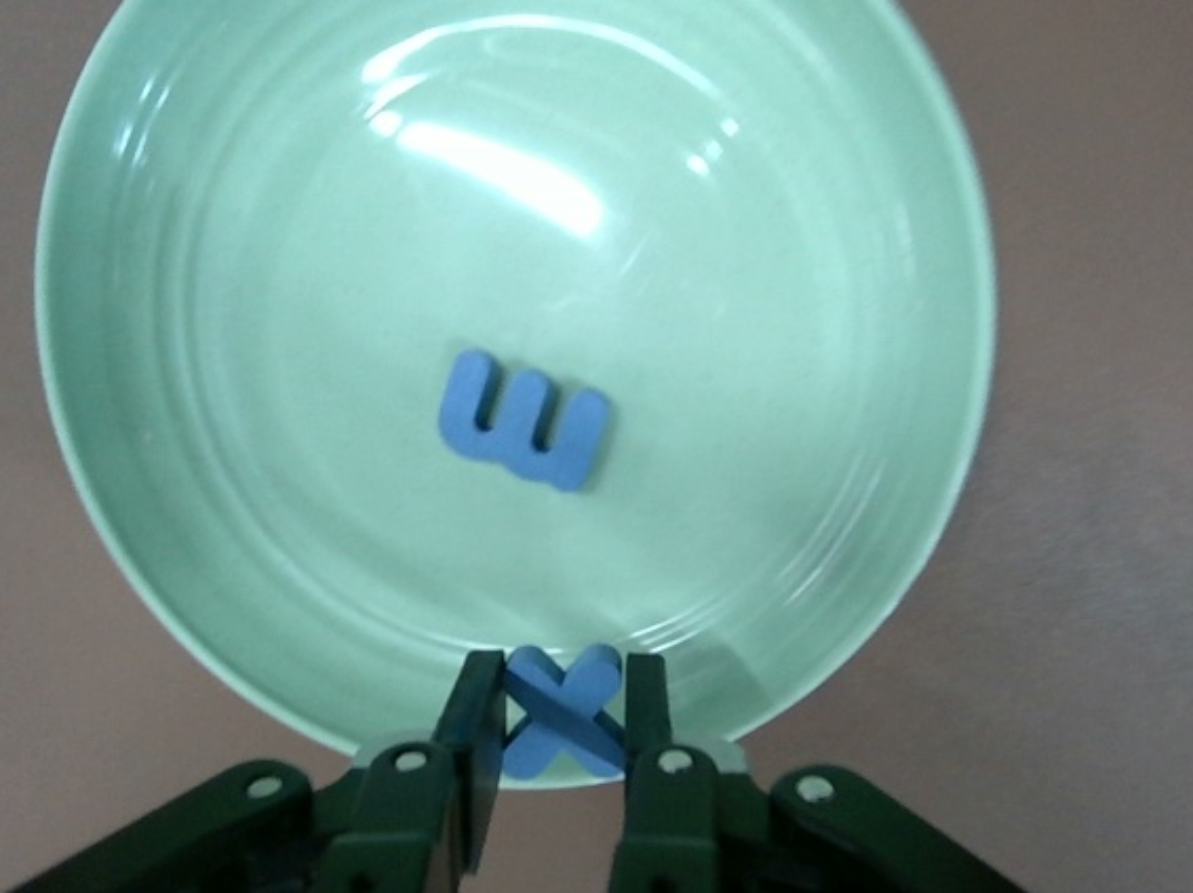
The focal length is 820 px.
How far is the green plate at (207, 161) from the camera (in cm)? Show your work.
Actual span ≈ 19.7 cm
Edges: (38, 330), (993, 330)
Apparent span = 993 - 38 = 955 px
Distance from the camera = focal length * actual span / apparent span = 820 * 19.7 / 955 = 16.9 cm
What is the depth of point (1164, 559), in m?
0.186
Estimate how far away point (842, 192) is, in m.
0.170
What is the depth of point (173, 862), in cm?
9.5
